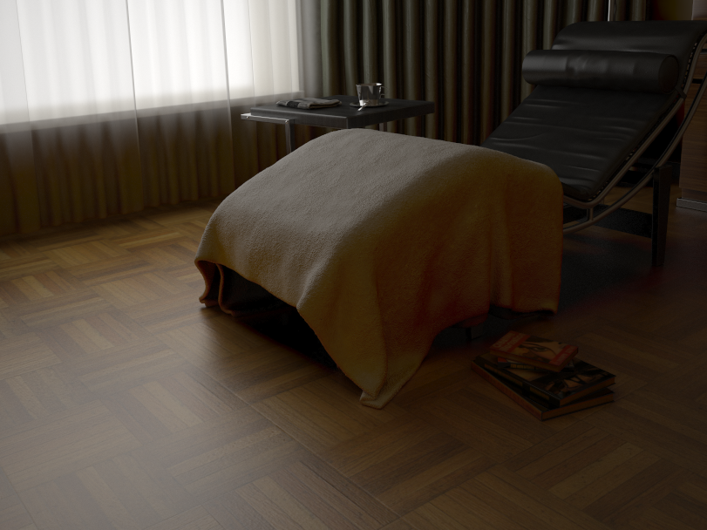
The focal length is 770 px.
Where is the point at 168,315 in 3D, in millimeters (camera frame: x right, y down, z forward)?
(-557, 153, 2322)

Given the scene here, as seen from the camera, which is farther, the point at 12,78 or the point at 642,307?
the point at 12,78

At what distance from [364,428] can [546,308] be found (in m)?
0.77

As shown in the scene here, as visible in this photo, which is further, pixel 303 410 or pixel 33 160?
pixel 33 160

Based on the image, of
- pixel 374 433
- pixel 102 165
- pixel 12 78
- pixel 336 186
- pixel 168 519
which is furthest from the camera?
pixel 102 165

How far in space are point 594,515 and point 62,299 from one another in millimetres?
1756

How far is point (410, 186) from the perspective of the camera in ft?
6.19

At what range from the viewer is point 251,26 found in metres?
3.54

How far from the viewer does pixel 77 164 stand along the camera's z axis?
10.4ft

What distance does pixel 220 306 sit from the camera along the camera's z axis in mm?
2329

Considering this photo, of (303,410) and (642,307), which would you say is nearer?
(303,410)

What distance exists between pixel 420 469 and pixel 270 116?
1687 millimetres

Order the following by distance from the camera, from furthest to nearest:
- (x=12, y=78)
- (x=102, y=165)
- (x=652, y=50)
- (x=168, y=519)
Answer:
1. (x=102, y=165)
2. (x=12, y=78)
3. (x=652, y=50)
4. (x=168, y=519)

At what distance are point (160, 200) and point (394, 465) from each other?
88.2 inches

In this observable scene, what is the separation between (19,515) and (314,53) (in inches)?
111

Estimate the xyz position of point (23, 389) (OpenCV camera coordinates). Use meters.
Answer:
(-0.81, 0.30, 1.90)

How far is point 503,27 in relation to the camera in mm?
3652

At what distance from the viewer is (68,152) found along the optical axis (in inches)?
123

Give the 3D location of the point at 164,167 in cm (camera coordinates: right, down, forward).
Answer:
(-86, -44, 344)

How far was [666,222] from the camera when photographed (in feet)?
8.58

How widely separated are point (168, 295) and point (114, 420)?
2.57 ft

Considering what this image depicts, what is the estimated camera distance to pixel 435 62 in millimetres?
3652

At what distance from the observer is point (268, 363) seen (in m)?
2.00
